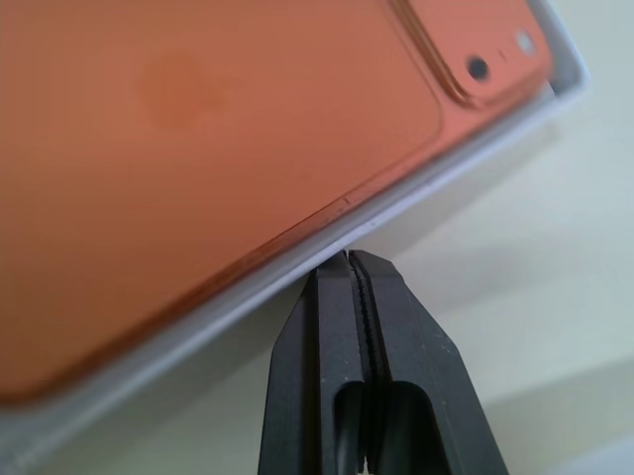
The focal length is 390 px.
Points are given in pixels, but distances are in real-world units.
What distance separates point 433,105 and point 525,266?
58mm

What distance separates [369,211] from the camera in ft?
0.27

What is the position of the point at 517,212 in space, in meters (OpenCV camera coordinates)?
(0.061, -0.007, 0.115)

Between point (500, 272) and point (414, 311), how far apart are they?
0.05 m

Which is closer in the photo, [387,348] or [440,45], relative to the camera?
[387,348]

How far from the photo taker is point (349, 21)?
0.280 ft

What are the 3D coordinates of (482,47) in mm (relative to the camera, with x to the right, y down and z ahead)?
(39, -43, 87)

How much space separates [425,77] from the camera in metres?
0.09

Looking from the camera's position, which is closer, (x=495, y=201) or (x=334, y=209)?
(x=334, y=209)

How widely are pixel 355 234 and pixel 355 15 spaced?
0.160 ft

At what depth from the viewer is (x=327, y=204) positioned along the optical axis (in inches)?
3.25

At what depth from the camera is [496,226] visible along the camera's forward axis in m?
0.11

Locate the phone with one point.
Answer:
(199,148)

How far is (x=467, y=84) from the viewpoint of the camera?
8.8 centimetres

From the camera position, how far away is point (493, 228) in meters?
0.11

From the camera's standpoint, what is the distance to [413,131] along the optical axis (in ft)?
0.29

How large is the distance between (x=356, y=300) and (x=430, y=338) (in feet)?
0.05
